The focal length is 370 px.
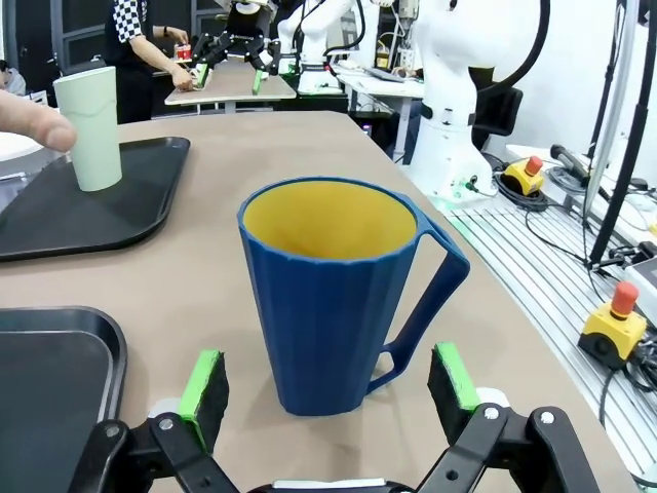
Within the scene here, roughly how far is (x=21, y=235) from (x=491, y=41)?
2.513 feet

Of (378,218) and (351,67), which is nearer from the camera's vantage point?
(378,218)

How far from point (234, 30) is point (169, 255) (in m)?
0.437

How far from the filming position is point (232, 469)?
0.164 m

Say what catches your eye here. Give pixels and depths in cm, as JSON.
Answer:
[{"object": "mint-green tumbler", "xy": [88, 127], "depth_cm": 37.9}, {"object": "black tray", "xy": [123, 211], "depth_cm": 37.6}, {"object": "dark blue mug", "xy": [334, 303], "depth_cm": 13.6}]

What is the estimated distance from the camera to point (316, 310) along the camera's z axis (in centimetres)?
13.8

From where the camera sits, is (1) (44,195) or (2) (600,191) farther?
(2) (600,191)

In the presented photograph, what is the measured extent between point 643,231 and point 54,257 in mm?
1062

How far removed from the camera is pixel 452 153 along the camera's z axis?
2.326 feet

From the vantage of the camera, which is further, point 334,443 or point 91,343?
point 91,343

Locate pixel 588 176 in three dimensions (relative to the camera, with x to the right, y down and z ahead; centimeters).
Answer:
(66.5, -19.4, 76.9)

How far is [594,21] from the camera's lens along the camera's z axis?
5.565 ft

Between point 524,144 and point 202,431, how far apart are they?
327.9 cm

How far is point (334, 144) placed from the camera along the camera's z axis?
0.611 metres

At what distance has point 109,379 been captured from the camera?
0.645ft

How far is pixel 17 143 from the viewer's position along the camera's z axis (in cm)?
69.6

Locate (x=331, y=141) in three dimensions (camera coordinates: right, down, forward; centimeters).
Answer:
(0.6, -19.2, 62.5)

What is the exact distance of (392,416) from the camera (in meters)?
0.197
